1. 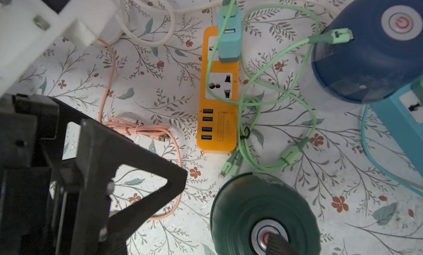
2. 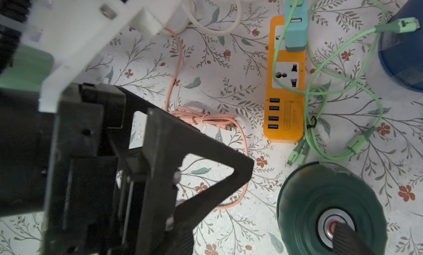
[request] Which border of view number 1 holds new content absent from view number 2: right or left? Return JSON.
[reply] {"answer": "right"}
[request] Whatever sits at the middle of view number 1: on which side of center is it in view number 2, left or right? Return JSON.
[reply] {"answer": "right"}
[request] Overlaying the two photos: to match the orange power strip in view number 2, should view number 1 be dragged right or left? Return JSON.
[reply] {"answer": "right"}
